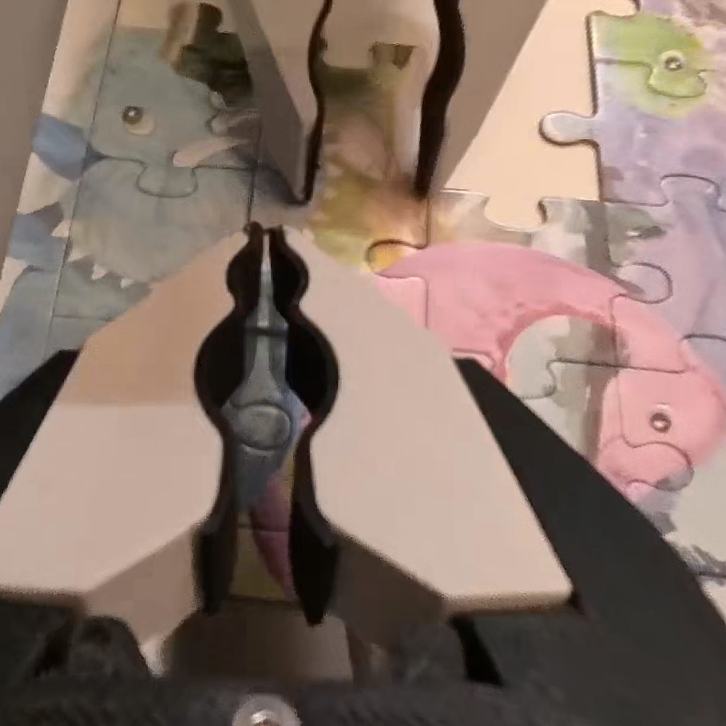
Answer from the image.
How far from the camera would you say the surface at (385, 279) is? I need it in mm.
The surface at (385, 279) appears at a camera distance of 168 millimetres.
For this image, is the camera closer to the surface at (188, 358) or not, when compared with the surface at (20, 290)?
Yes.
Let me know whether the surface at (529, 180) is farther from the camera than 100 millimetres.
Yes.
So how far away from us is the surface at (41, 466) in this picture? I need it in mm.
From where the picture was taken, the surface at (41, 466) is about 74 millimetres away.
Is the surface at (495, 90) nearer to the camera than the surface at (637, 537), or the other way round?
Of the surface at (637, 537) and the surface at (495, 90), the one in front from the camera's view is the surface at (637, 537).
